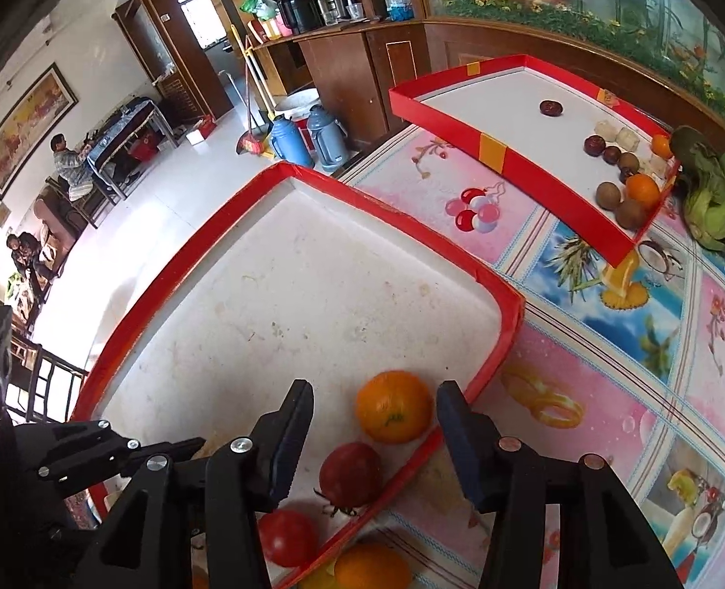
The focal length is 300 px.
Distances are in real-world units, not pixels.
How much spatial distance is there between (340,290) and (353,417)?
0.248 feet

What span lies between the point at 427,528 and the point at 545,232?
20.0cm

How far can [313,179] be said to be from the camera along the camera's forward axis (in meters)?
0.20

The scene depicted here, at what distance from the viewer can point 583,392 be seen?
126 mm

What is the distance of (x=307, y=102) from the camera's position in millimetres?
1423

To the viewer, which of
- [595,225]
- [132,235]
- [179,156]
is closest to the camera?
[595,225]

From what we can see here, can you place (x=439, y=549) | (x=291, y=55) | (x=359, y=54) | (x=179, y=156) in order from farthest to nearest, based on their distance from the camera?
(x=179, y=156) > (x=291, y=55) > (x=359, y=54) > (x=439, y=549)

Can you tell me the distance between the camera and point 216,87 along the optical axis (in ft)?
8.14

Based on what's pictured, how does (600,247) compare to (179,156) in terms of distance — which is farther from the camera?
(179,156)

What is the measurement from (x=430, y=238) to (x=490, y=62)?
32.1 cm

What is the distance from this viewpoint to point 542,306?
0.16m

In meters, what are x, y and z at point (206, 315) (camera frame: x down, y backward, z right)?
(0.014, -0.194, -0.111)

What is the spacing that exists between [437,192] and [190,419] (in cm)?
23.8

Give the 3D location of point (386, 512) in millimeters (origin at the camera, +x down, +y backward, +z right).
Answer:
(110, -123, 11)

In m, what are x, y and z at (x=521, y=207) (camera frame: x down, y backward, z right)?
(-0.067, -0.197, 0.118)

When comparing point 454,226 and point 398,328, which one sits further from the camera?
point 454,226

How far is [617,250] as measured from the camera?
0.14m

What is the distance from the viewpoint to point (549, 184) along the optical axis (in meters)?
0.17

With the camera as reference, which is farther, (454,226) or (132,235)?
(132,235)

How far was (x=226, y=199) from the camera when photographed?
5.529ft

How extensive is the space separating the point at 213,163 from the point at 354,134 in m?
1.31

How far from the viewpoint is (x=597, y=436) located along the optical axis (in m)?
0.11

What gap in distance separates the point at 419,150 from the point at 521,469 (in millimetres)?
248
